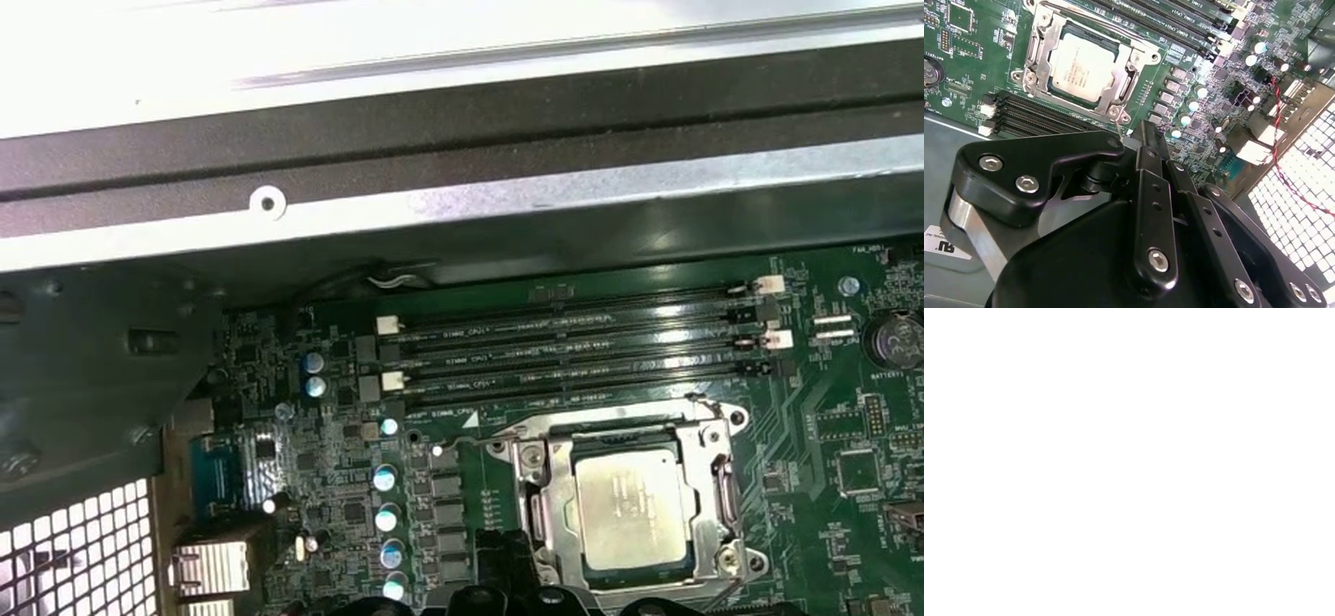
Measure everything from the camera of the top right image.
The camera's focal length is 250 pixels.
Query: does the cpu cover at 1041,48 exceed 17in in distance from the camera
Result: no
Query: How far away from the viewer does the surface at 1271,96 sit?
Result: 204mm
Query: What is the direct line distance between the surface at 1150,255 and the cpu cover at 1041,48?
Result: 172mm
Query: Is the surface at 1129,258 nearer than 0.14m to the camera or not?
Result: yes
